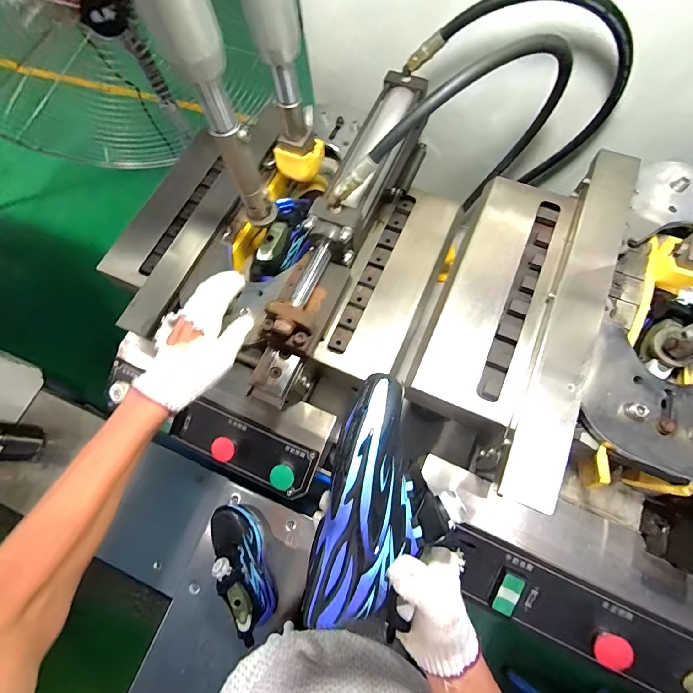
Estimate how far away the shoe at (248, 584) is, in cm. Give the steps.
Edge pixels: (219, 506), (253, 645)
Physical size across the line of sight ≈ 26.2 cm
Size in the image = √((253 − 219)² + (645 − 506)²) = 143 px
Focal length ≈ 360 px
Distance from the camera = focal length × physical size / size in the image = 360 × 26.2 / 143 = 66.0 cm
